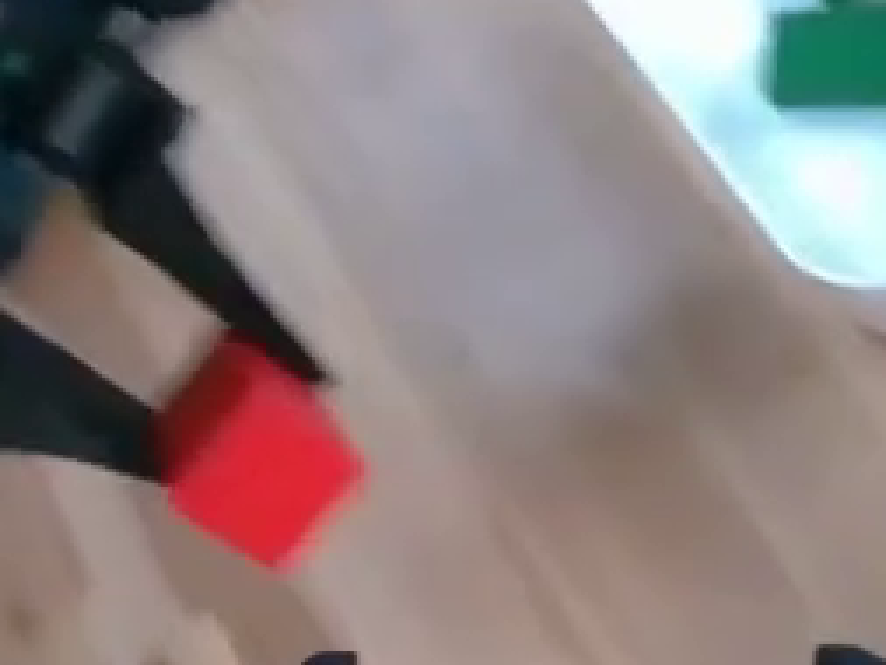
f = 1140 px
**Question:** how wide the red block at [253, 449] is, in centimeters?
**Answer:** That'd be about 4.1 cm.

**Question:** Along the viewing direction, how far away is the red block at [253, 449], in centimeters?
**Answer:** That's 23.0 cm.

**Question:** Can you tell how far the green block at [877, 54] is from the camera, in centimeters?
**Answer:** Somewhere near 31.9 cm.

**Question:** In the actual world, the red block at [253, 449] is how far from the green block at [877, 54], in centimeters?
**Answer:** ~21.5 cm

